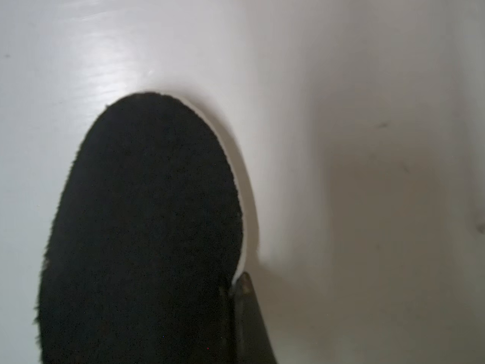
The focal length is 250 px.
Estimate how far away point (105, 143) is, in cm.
9.1
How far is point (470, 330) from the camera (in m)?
0.11
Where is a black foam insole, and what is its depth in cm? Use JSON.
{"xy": [144, 246], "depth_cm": 9.1}
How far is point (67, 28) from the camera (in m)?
0.09
